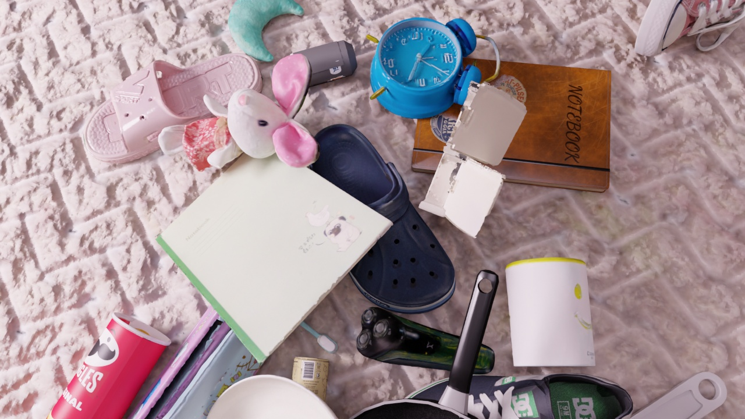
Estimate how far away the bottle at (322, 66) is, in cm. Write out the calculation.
Edge pixels: (294, 53), (356, 66)
Physical size ≈ 8.1 cm
Apparent size = √((356 − 294)² + (66 − 53)²) = 63 px
Focal length ≈ 530 px
Depth = focal length × physical size / apparent size = 530 × 8.1 / 63 = 68.1 cm
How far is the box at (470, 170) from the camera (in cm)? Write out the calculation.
Edge pixels: (504, 92), (450, 222)
Physical size ≈ 14.1 cm
Apparent size = √((504 − 450)² + (222 − 92)²) = 141 px
Depth = focal length × physical size / apparent size = 530 × 14.1 / 141 = 53.0 cm
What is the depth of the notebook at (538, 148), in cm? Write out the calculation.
Edge pixels: (416, 121), (610, 137)
Physical size ≈ 24.1 cm
Apparent size = √((610 − 416)² + (137 − 121)²) = 195 px
Depth = focal length × physical size / apparent size = 530 × 24.1 / 195 = 65.5 cm
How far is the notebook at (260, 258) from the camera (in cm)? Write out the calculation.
Edge pixels: (245, 346), (378, 212)
Physical size ≈ 20.7 cm
Apparent size = √((378 − 245)² + (346 − 212)²) = 189 px
Depth = focal length × physical size / apparent size = 530 × 20.7 / 189 = 58.0 cm
